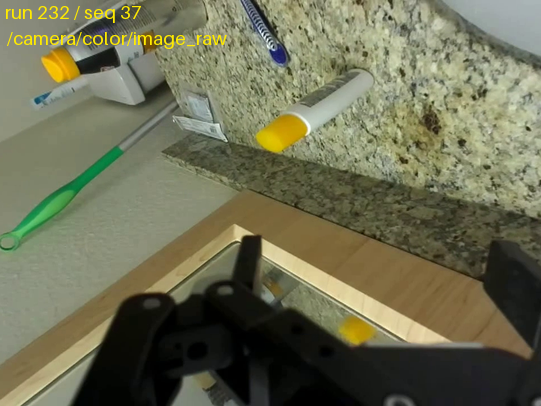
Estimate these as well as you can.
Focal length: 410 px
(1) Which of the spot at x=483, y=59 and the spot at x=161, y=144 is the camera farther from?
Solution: Comparing the spot at x=483, y=59 with the spot at x=161, y=144, the object at greater depth is the spot at x=161, y=144.
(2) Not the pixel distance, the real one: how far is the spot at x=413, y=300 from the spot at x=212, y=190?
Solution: Measured in 3D, the distance from the spot at x=413, y=300 to the spot at x=212, y=190 is 377 millimetres.
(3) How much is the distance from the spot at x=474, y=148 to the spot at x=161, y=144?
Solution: The actual distance between the spot at x=474, y=148 and the spot at x=161, y=144 is close to 675 millimetres.
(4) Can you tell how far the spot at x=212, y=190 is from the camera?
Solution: From where the picture was taken, the spot at x=212, y=190 is about 608 millimetres away.
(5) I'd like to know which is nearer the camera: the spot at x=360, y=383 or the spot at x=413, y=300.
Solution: The nearer to the camera, of the spot at x=360, y=383 and the spot at x=413, y=300, is the spot at x=360, y=383.
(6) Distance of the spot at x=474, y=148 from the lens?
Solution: The camera sees the spot at x=474, y=148 at a depth of 320 millimetres.
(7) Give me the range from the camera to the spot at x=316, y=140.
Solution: By my estimate, the spot at x=316, y=140 is 492 millimetres from the camera.
